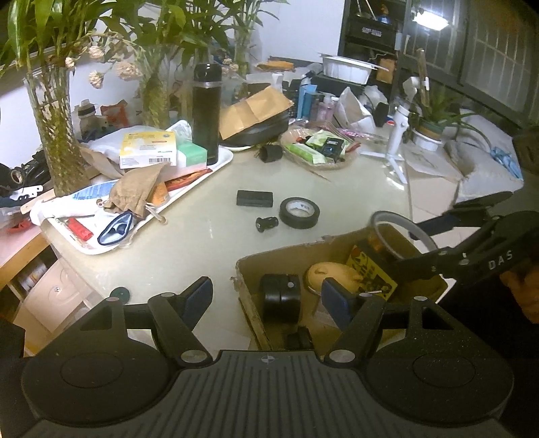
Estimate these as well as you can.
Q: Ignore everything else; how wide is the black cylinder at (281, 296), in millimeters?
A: 39 mm
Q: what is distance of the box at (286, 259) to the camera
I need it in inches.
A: 12 in
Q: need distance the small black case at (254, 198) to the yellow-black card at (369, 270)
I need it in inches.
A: 10 in
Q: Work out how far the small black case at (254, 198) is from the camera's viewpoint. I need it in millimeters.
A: 466 mm
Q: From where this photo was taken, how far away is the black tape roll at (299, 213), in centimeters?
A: 47 cm
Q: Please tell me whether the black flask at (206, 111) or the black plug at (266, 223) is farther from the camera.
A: the black flask
